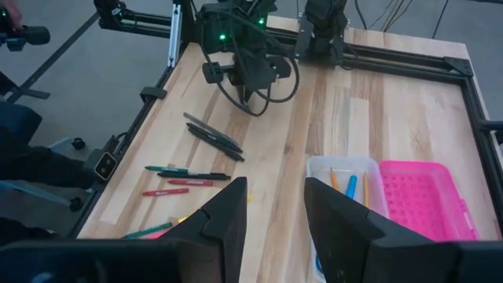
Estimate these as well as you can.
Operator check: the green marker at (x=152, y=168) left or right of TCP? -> left
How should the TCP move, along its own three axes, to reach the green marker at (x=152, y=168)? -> 208 mm to the left, 170 mm down, 359 mm forward
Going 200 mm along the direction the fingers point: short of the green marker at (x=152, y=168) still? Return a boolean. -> True
